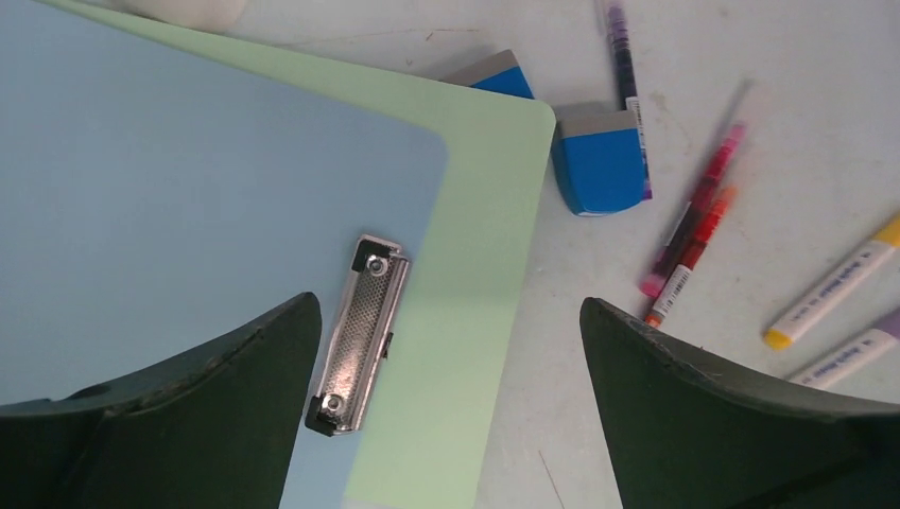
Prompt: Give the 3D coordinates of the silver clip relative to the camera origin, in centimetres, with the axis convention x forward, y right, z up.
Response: 22.6, -3.6, -0.6

